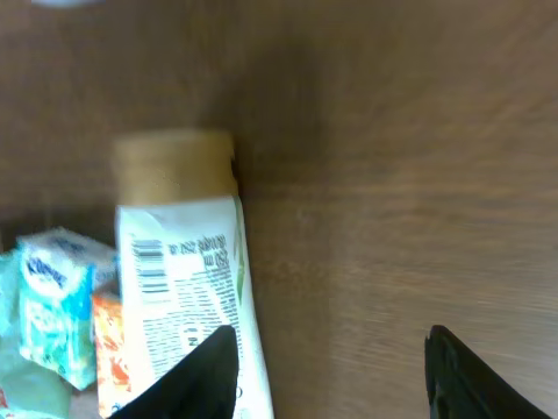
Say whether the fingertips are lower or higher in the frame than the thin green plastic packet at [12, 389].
Higher.
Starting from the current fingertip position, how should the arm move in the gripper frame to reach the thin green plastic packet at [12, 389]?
Left: 18.0 centimetres, then down: 11.3 centimetres, then forward: 7.9 centimetres.
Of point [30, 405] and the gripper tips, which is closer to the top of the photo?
The gripper tips.
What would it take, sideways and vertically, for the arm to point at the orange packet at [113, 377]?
Left: 10.9 centimetres, then down: 8.7 centimetres.
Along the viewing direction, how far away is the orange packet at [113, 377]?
19.1 centimetres.
